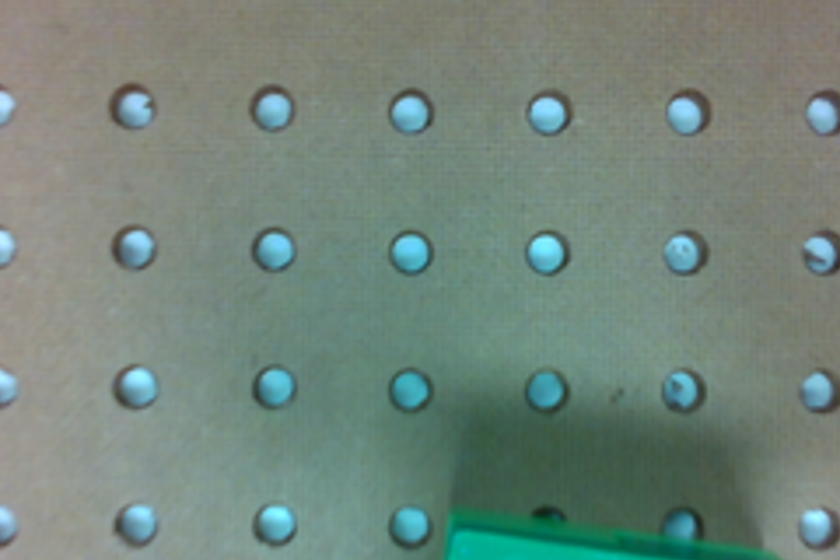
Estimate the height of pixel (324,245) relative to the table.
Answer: About 0.0cm.
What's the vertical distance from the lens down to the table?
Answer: About 19.8cm.
